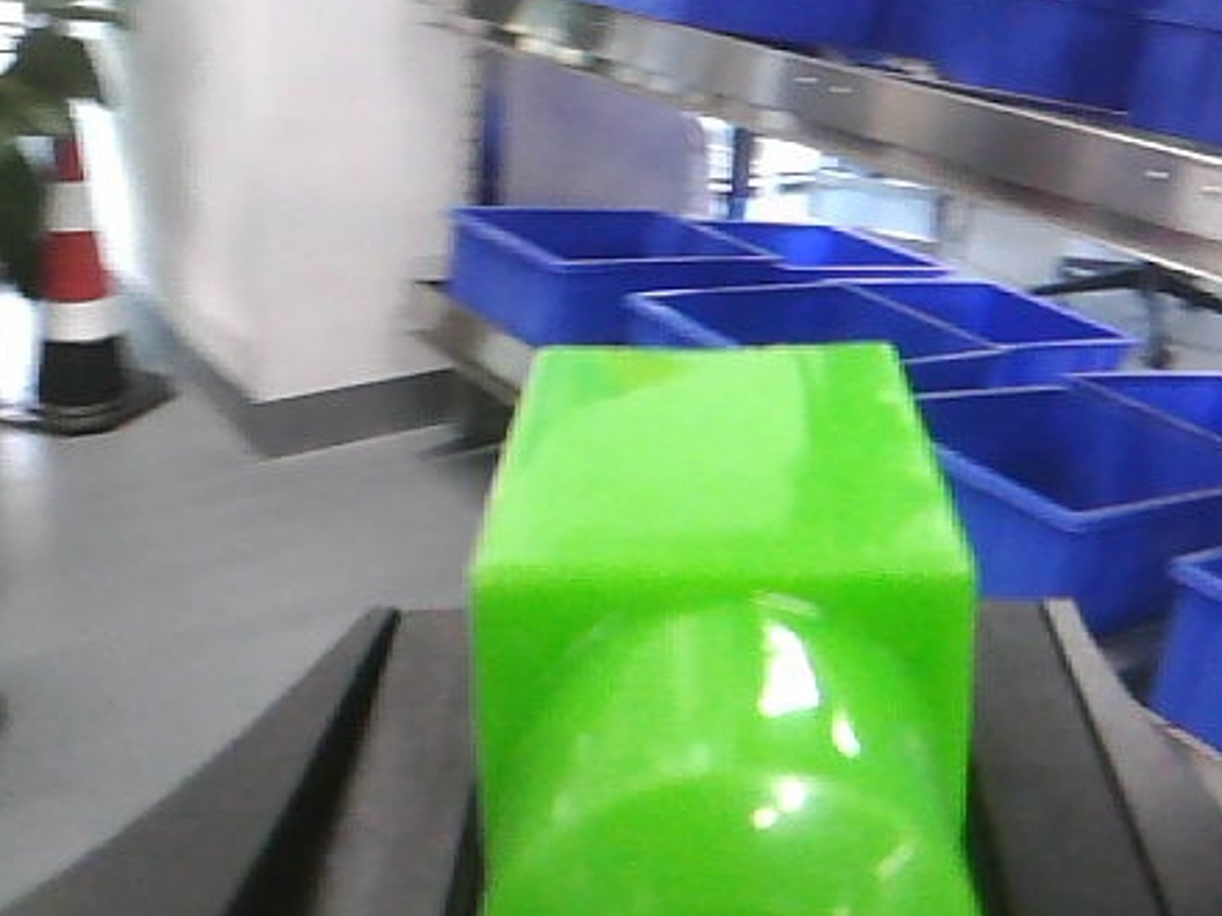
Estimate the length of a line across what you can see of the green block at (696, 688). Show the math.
Actual size ~ 3.1 cm
Opposite edges: (475, 690), (970, 687)
Size in the image = sqrt((970 - 475)**2 + (690 - 687)**2) = 495 px
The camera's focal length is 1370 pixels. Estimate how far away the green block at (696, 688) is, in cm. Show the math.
Depth = focal length * actual size / size in the image = 1370 * 3.1 / 495 = 8.6 cm
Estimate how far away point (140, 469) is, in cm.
257.5
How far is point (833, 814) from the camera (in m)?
0.075
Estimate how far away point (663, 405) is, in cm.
11.0
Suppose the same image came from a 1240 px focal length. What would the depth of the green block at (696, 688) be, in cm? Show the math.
Depth = focal length * actual size / size in the image = 1240 * 3.1 / 495 = 7.8 cm
